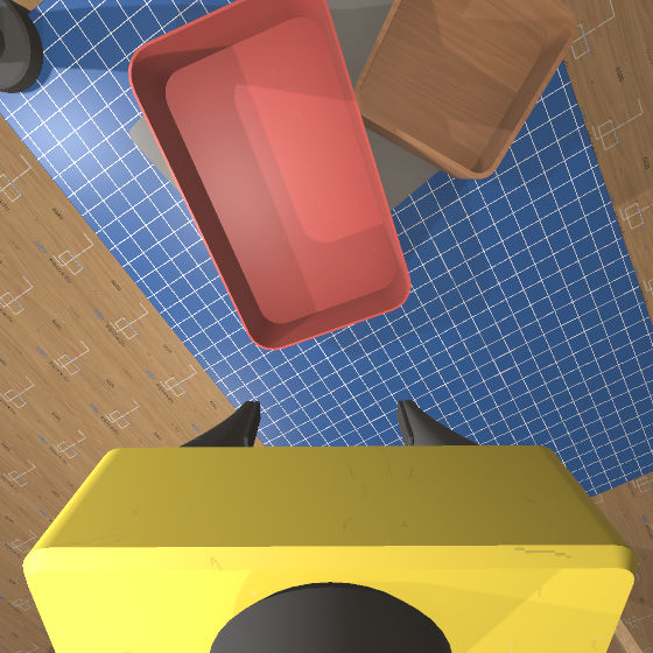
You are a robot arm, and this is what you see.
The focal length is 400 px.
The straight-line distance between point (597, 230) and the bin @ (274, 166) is 40.0 cm.
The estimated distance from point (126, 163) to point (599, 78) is 145.1 cm.
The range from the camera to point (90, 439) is 170.3 cm.
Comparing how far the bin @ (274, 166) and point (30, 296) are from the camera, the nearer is the bin @ (274, 166).
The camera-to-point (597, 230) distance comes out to 48.9 cm.
